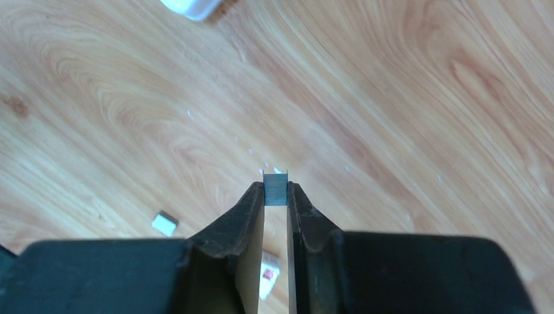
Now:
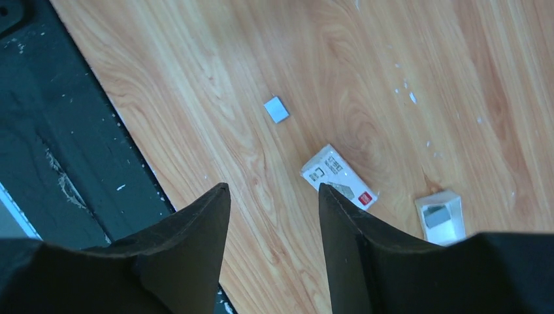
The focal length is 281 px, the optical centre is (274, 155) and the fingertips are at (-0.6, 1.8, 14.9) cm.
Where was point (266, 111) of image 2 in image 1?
[156, 229]
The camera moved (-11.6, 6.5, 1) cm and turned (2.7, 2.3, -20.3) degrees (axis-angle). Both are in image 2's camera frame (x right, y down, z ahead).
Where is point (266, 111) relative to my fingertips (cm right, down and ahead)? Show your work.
In image 1: (156, 229)
Lens distortion: small
With the camera's turn undone = (156, 229) rotated by (-2.7, -2.3, 20.3) degrees = (120, 195)
Parallax in x = 120 - 266 = -146 px
Pixels from centre = 120 - 274 = -154 px
Depth = (focal length * move right - pixels from centre * move ahead) / parallax = (281 * (-11.6) - (-154) * 1) / (-146) = (-3259.6 - (-154)) / (-146) = -3105.6 / (-146) = 21.3 cm
Right of the camera = (x - centre x) * depth / focal length = (266 - 274) * 21.3 / 281 = -0.6 cm
Down from the camera = (y - centre y) * depth / focal length = (111 - 155) * 21.3 / 281 = -3.3 cm
From the fingertips = (right, down, depth) - fingertips = (-0.6, -3.3, 21.3) - (-0.6, 1.8, 14.9) = (0.0, -5.1, 6.4) cm
Between the fingers? no
